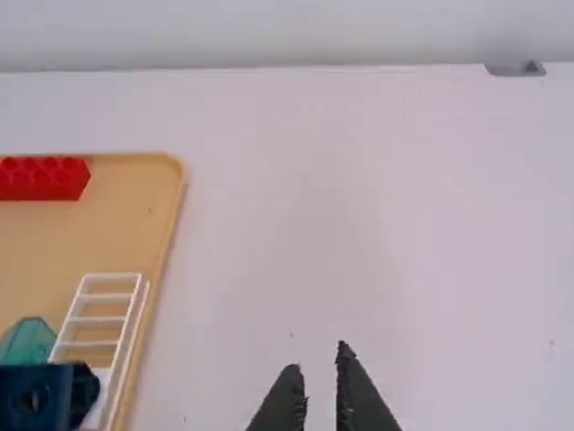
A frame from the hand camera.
Q1. Estimate how far the red brick seen at (40,180) lies from the point at (257,129) in the physical scene. Answer in a sentence.
A1. The real-world distance between the point at (257,129) and the red brick seen at (40,180) is approximately 18.7 cm.

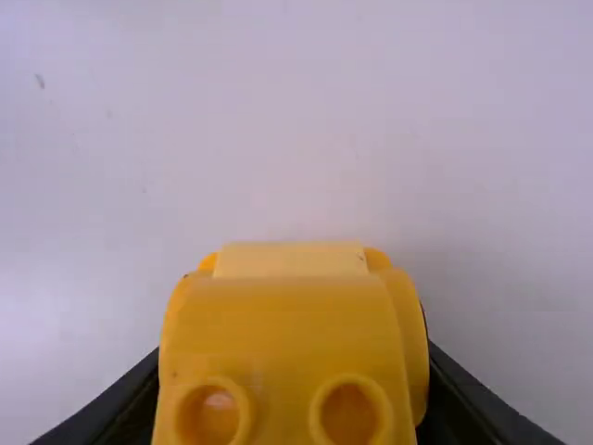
Q2. Estimate how far the point at (133,399) lies from the yellow block seen at (287,324) in the physical scene. Answer in a sentence.
A2. The real-world distance between the yellow block seen at (287,324) and the point at (133,399) is approximately 2.8 cm.

